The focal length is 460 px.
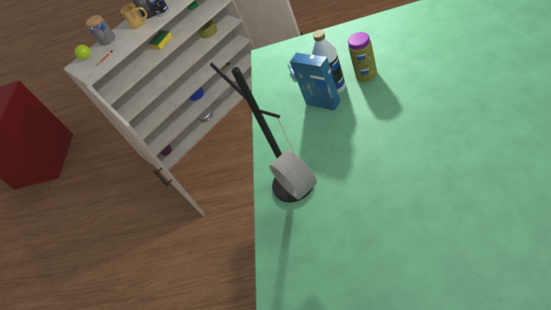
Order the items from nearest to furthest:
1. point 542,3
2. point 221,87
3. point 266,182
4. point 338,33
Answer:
point 266,182
point 542,3
point 338,33
point 221,87

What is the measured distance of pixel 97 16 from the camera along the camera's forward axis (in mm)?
2085

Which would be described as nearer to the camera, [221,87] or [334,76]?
[334,76]

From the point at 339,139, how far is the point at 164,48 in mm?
1353

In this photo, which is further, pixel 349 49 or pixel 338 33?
pixel 338 33

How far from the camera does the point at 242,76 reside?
2.792 ft

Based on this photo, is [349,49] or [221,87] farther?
[221,87]

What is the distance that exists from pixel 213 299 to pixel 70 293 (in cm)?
75.9

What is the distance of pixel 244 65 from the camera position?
260.2 centimetres

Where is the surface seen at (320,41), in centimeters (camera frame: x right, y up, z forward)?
(11.6, 29.1, 115.6)

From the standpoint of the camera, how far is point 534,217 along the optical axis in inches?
35.03

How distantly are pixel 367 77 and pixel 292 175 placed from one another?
1.586ft

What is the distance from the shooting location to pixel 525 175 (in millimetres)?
947

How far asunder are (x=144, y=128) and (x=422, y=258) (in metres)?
1.740

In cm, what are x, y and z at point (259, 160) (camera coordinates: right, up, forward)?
(-4.1, -1.4, 121.2)

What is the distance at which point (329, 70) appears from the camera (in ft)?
3.786

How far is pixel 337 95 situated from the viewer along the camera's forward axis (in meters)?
1.225

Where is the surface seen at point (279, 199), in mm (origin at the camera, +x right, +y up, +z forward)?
(11, -107, 1103)

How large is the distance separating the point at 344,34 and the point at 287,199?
62.0 cm

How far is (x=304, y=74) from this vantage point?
1.176 metres

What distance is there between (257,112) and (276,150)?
0.124 meters

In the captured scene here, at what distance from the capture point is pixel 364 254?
95.7cm

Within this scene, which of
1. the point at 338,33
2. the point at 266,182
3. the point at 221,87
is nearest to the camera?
the point at 266,182
